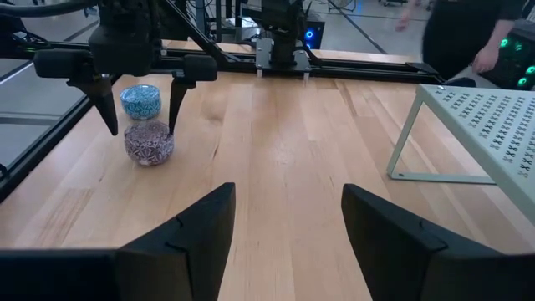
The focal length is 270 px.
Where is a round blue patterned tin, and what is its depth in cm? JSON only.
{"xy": [140, 96], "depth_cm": 44.0}
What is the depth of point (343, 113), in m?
0.518
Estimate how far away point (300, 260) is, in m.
0.280
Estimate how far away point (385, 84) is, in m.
0.639
